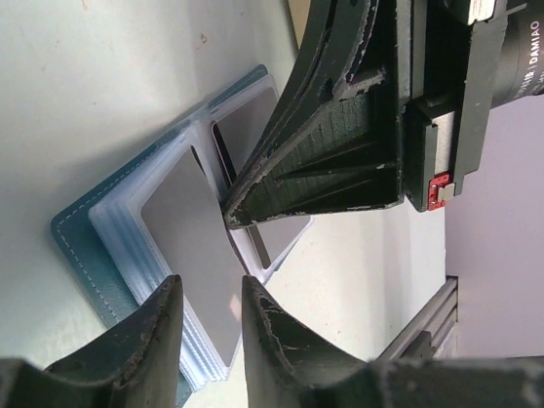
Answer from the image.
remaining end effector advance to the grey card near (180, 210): 3 centimeters
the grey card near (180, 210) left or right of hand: Left
